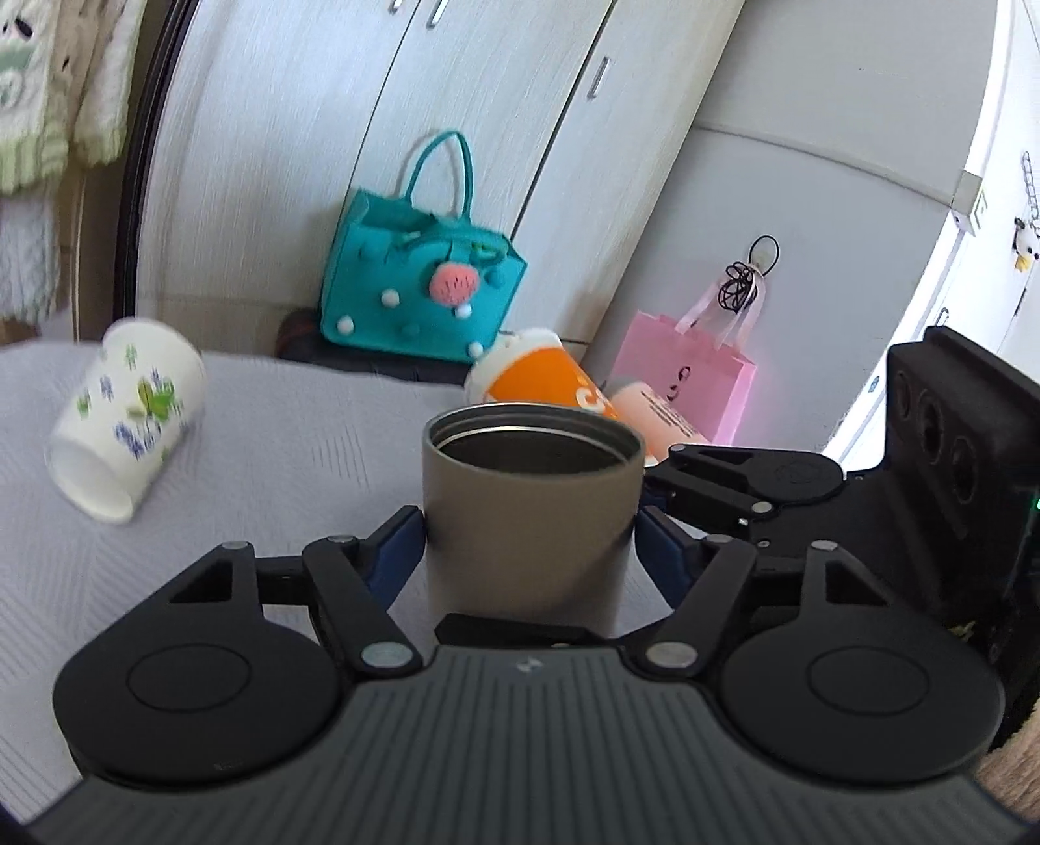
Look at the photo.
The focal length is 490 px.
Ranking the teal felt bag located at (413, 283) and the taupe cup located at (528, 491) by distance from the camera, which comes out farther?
That's the teal felt bag.

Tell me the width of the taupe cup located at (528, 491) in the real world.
Around 6.2 cm, I'd say.

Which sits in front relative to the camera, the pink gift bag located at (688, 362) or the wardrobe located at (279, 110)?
That would be the wardrobe.

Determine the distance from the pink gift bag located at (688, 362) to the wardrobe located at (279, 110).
About 87.2 cm apart.

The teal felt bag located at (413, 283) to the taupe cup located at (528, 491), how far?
Best guess: 61.6 cm.

